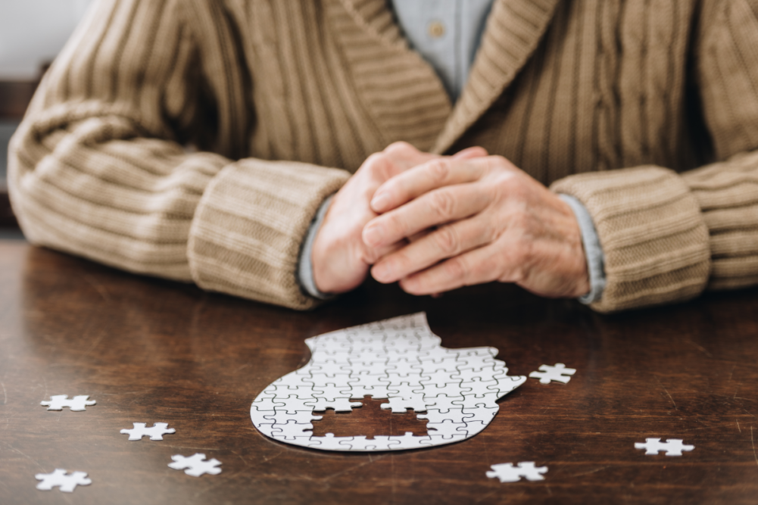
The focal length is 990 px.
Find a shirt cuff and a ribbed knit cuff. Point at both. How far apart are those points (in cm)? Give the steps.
Shirt cuff: at (589, 249), depth ≈ 72.6 cm
Ribbed knit cuff: at (258, 228), depth ≈ 75.0 cm
Gap across the image ≈ 24.6 cm
Depth gap = 75.0 - 72.6 = 2.4 cm
Total distance = sqrt(gap across the image^2 + depth gap^2) = sqrt(24.6^2 + 2.4^2) = 24.7 cm
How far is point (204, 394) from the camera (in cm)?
61.2
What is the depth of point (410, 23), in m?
0.907
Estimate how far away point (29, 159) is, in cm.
87.2
